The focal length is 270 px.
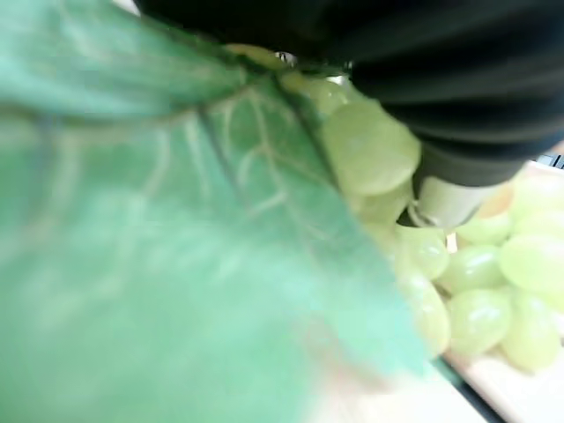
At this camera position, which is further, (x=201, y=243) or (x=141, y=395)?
(x=201, y=243)

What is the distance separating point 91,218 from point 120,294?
0.032 metres

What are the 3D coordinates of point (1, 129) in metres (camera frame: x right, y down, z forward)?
(-0.083, -0.028, 0.079)

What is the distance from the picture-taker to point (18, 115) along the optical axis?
0.106 meters

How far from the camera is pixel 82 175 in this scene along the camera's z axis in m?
0.108

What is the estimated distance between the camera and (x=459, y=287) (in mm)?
156

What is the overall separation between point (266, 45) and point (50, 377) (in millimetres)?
112

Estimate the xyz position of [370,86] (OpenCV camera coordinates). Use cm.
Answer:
(2.1, -3.5, 6.9)

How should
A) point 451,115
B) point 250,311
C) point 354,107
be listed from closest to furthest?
point 451,115
point 354,107
point 250,311

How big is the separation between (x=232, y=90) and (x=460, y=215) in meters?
0.089

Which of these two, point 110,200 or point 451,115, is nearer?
point 451,115

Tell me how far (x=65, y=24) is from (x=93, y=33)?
0.014 metres

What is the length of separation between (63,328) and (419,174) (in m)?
0.113

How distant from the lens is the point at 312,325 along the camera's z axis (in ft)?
0.414

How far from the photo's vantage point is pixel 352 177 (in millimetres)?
102

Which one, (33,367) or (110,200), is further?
(110,200)

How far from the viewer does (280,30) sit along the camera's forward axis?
77mm

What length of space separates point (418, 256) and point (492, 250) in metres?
0.074

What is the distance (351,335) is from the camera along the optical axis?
132 millimetres

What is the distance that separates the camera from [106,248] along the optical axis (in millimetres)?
110

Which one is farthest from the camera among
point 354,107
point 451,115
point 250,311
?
point 250,311

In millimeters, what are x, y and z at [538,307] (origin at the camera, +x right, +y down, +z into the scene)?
(115, 37, 127)

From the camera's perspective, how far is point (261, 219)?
123 millimetres
